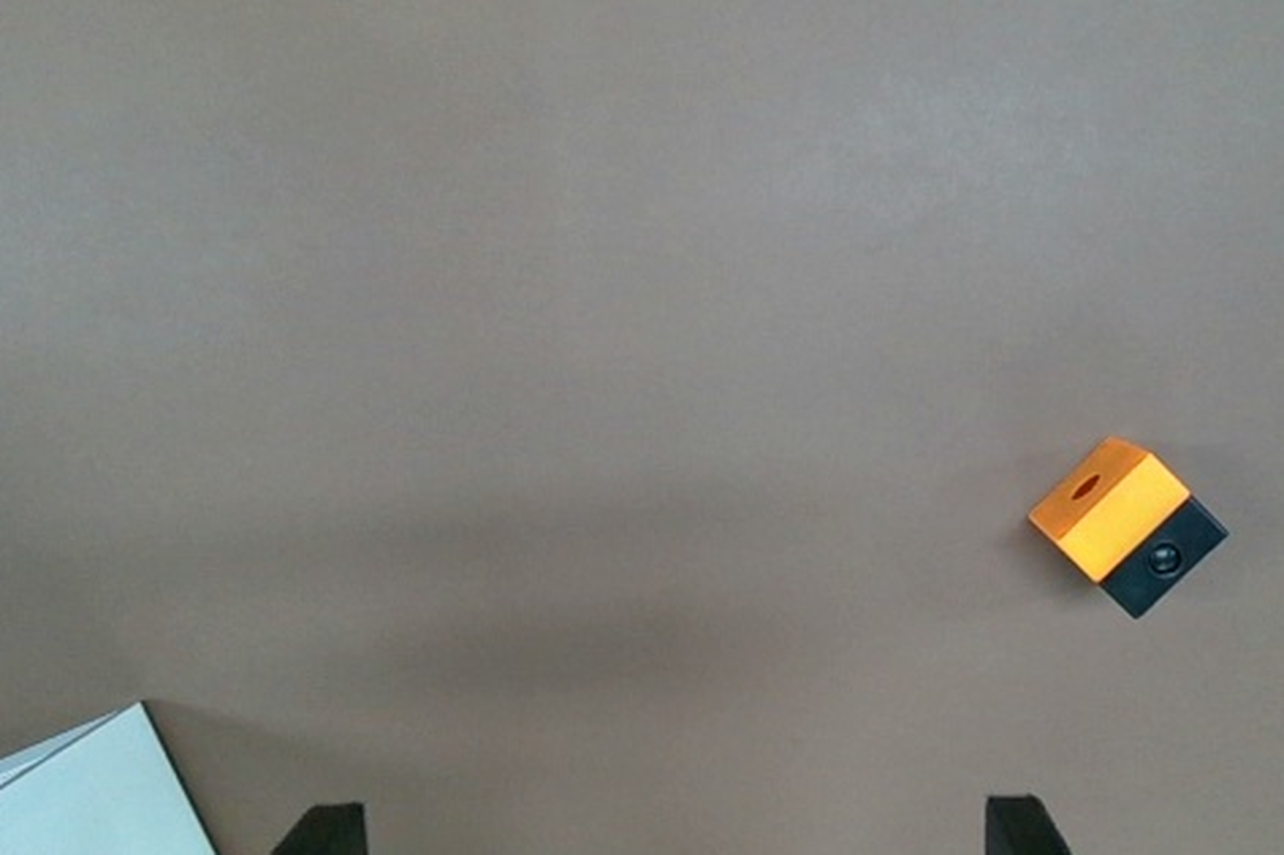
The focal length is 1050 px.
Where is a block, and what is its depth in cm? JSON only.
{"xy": [1117, 514], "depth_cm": 57.7}
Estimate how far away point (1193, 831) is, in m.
0.682
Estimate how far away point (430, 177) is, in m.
0.637
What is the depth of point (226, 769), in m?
0.693
